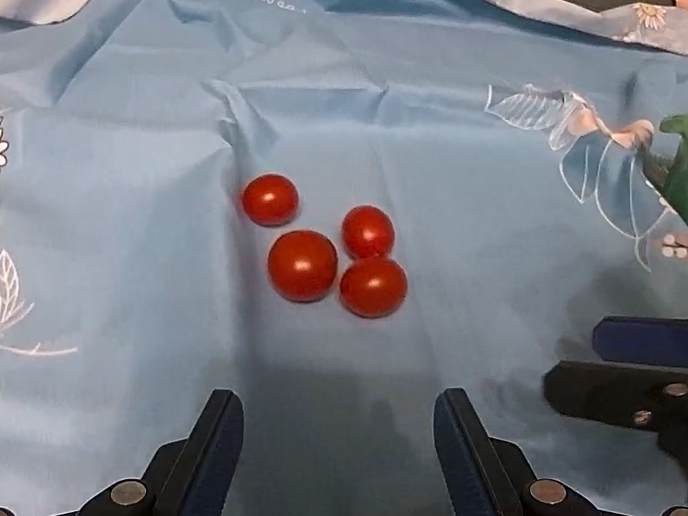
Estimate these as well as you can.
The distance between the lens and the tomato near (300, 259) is 20.5 centimeters.
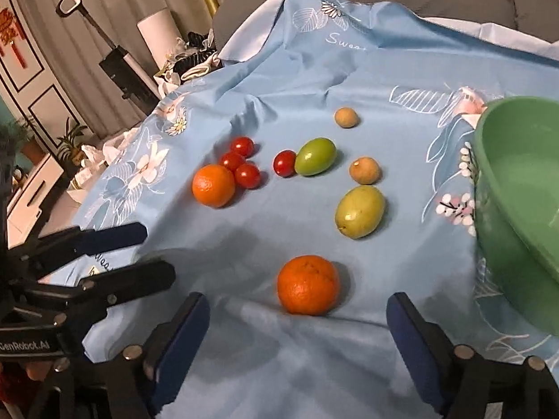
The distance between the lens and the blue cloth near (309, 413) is 14.2 centimeters.
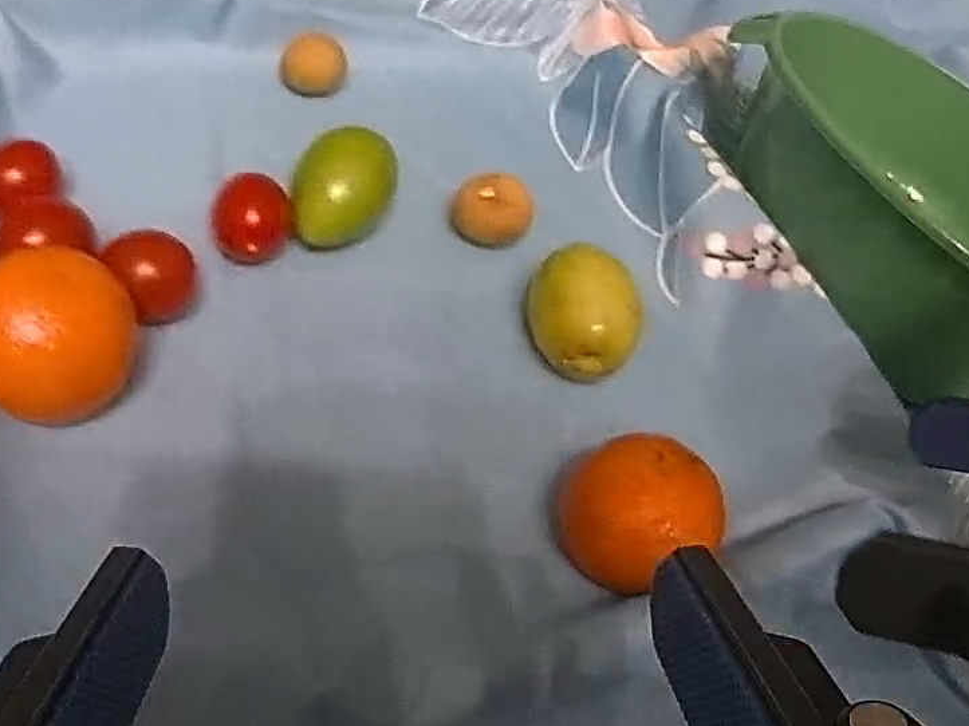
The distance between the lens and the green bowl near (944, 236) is 21.8 centimeters.
